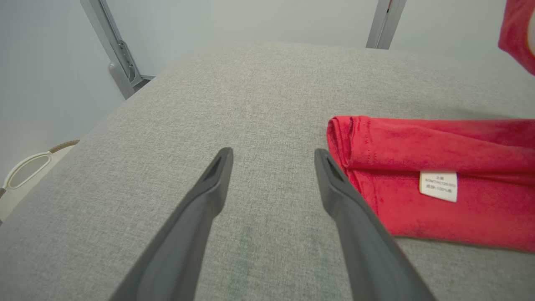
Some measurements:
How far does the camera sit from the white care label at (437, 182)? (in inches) 6.1 in
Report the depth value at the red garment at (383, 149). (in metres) 0.155 m
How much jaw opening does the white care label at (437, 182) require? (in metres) 0.021 m
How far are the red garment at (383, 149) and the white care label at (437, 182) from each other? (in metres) 0.051 m
